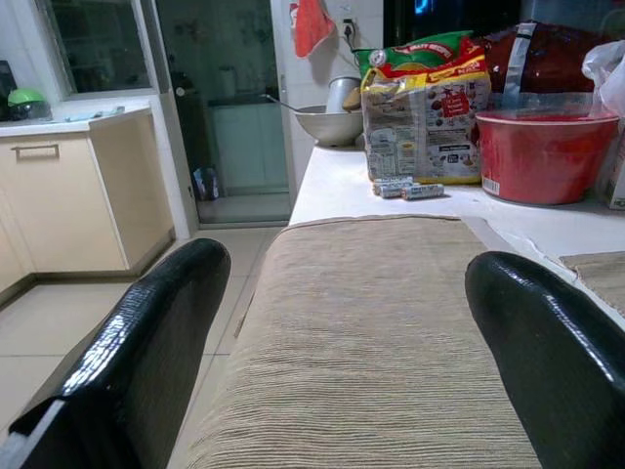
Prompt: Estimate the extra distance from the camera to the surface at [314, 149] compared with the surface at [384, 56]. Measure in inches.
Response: 7.1

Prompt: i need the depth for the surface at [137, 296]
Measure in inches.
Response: 2.7

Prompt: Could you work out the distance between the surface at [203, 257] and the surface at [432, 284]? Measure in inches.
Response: 7.9

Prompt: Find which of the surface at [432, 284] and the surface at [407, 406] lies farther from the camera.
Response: surface at [432, 284]

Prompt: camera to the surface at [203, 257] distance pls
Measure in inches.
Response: 3.6

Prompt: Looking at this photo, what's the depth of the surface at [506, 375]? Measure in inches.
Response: 3.4

